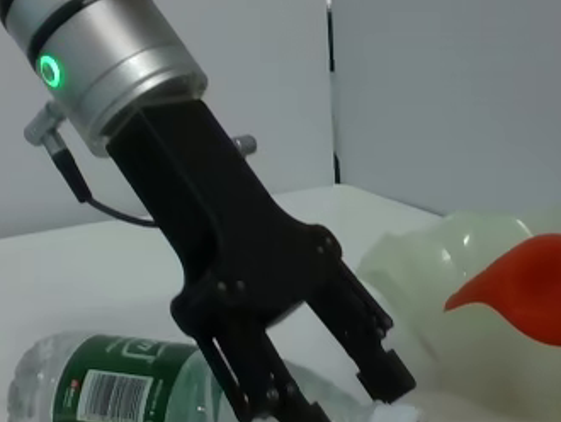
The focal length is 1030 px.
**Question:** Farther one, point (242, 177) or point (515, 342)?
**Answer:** point (515, 342)

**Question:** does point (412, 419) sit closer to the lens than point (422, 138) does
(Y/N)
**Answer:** Y

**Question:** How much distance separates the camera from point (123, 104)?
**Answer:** ~369 mm

